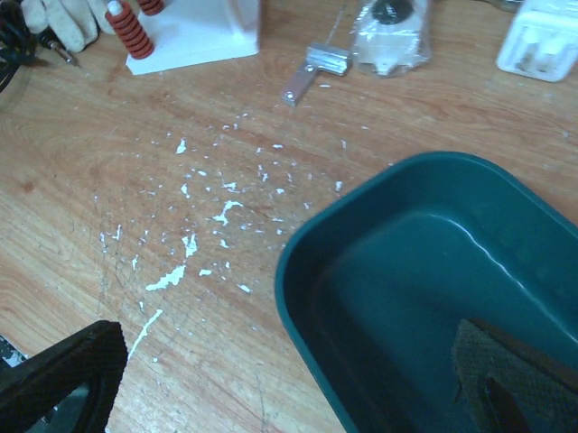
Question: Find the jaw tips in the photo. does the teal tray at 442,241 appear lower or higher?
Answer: higher

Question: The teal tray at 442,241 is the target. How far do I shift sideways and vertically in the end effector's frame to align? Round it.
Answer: right by 11 centimetres, down by 6 centimetres

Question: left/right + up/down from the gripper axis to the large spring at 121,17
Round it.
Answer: left by 18 centimetres, up by 9 centimetres

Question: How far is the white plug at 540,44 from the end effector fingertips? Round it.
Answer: 33 centimetres

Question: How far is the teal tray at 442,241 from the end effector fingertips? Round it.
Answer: 21 centimetres

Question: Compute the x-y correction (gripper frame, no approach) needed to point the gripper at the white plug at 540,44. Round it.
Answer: right by 20 centimetres, up by 7 centimetres

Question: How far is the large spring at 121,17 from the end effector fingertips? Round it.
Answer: 40 centimetres

